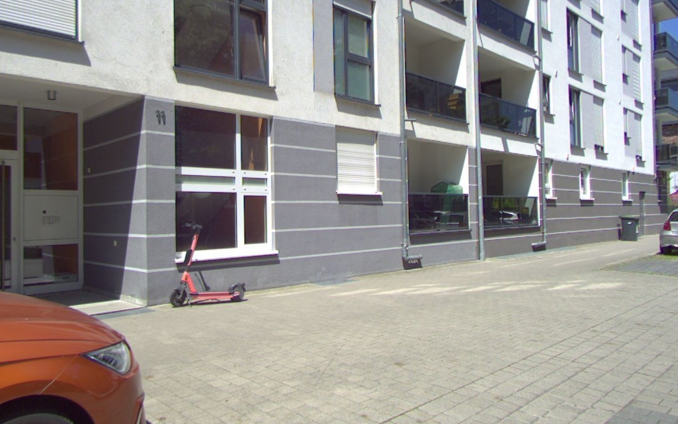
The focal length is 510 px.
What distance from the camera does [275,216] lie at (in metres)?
9.11

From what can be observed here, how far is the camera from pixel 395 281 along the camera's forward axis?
10.0m

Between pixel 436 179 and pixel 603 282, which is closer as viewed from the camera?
pixel 603 282

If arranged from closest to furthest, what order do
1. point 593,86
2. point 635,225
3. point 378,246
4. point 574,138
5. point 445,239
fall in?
point 378,246
point 445,239
point 574,138
point 593,86
point 635,225

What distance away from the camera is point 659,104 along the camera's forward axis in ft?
95.8

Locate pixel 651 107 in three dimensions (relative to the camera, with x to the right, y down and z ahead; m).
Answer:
(15.76, -5.16, 27.98)

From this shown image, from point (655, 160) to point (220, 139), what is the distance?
84.7 feet

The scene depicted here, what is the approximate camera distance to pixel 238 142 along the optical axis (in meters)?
9.99

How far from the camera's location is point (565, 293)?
8.84 meters

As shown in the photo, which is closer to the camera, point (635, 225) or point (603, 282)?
point (603, 282)

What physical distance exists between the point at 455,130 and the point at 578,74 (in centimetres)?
949

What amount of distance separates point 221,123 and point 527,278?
22.7 feet

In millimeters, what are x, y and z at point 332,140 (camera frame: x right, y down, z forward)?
(-150, -1382, 10249)

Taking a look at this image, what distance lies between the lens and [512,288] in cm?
935

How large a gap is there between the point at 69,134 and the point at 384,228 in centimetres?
682

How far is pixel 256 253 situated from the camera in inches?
343

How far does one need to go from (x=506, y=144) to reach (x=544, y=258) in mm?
3438

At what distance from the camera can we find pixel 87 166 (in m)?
8.78

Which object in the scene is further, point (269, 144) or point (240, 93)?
point (269, 144)

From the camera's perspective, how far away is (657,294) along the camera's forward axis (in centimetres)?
912

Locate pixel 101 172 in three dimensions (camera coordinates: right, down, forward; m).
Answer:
(-4.10, -0.64, 8.31)

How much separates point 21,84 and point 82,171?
7.03ft

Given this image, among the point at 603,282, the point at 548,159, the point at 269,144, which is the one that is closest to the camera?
the point at 269,144
